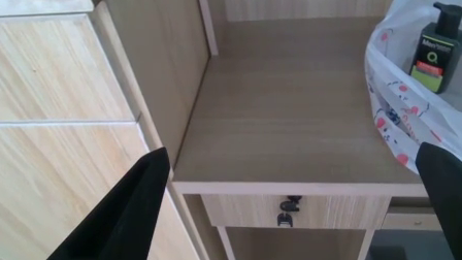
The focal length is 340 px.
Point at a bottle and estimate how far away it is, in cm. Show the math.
Pixel: (441, 42)
Edge pixels: (420, 37), (460, 54)
Size in pixels = √((460 - 420)² + (54 - 37)²) = 43 px
True size ≈ 6.0 cm
Distance from the camera = focal length × true size / size in pixels = 340 × 6.0 / 43 = 47.4 cm
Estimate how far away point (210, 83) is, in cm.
59.0
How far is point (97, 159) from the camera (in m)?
0.442
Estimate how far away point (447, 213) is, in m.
0.114
